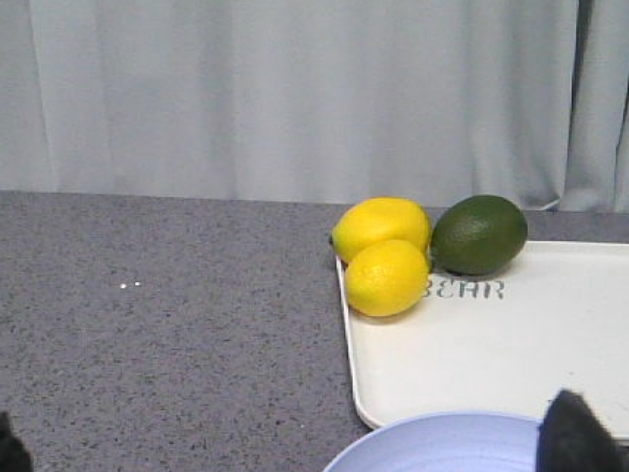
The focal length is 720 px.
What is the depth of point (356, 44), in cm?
67.1
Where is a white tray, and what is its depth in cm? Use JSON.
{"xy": [600, 321], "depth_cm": 58.4}
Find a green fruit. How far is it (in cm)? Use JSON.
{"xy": [479, 236], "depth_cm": 59.5}
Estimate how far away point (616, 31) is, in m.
0.653
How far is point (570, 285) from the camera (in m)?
0.632
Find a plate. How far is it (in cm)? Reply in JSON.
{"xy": [482, 453], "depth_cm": 42.5}
